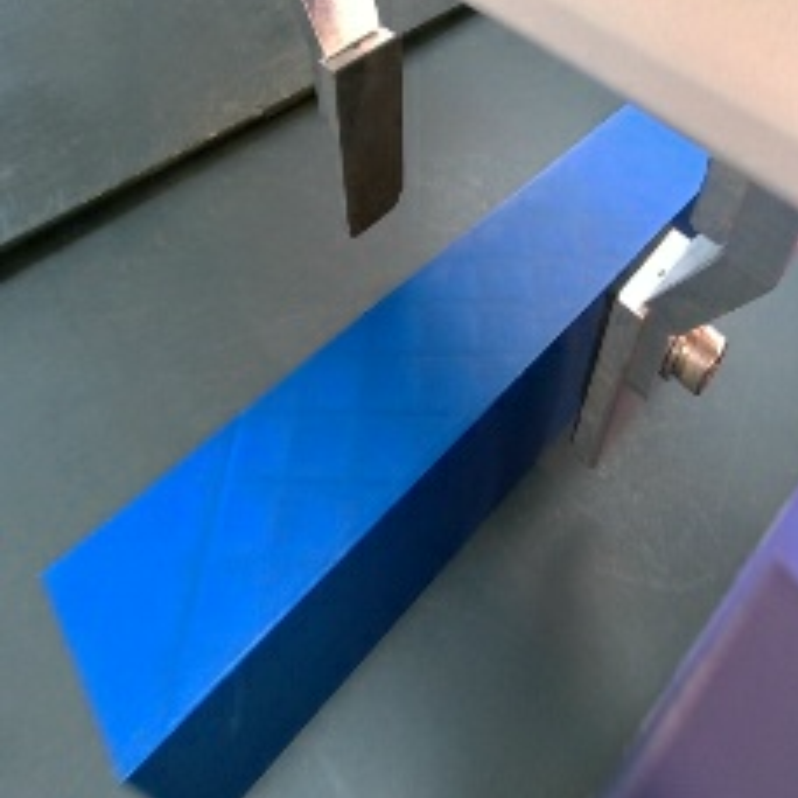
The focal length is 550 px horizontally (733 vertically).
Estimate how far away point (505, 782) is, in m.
0.116
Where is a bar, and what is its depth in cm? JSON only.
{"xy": [386, 488], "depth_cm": 10.9}
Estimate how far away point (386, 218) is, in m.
0.213
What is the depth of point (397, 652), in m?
0.130
